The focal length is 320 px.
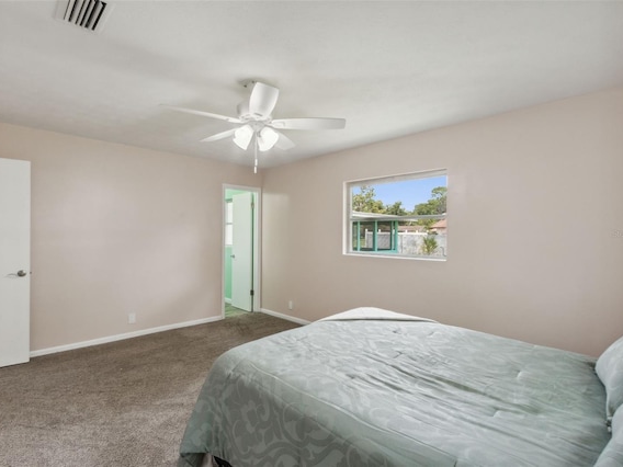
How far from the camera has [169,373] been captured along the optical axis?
2.96 meters

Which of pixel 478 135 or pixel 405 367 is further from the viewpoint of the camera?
pixel 478 135

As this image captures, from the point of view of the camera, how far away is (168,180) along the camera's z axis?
432 cm

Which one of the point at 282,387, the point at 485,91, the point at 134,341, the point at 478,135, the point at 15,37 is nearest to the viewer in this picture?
the point at 282,387

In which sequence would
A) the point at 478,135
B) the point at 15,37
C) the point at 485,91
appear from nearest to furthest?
the point at 15,37
the point at 485,91
the point at 478,135

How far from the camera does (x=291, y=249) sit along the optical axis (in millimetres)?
4882

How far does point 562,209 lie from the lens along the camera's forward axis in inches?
106

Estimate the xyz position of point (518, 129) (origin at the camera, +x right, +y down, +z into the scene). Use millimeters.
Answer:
(1816, -913, 2882)

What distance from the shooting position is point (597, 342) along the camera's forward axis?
2568 millimetres

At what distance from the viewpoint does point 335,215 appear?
4.33 meters

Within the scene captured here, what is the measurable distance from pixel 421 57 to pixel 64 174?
149 inches

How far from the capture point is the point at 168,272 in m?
4.33

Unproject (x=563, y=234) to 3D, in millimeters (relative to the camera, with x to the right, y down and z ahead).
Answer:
(2054, 5, 2689)

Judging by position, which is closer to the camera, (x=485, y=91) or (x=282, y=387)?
(x=282, y=387)

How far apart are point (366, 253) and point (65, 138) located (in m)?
3.76

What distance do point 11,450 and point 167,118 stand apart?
8.91 feet

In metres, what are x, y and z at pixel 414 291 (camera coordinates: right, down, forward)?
(1.13, 0.64, 3.58)

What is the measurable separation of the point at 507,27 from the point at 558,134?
137cm

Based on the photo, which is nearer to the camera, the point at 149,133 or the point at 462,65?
the point at 462,65

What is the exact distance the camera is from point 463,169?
3.23 meters

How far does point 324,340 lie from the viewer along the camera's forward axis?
1998mm

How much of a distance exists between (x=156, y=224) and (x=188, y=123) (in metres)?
1.67

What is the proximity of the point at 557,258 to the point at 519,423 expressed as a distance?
82.3 inches
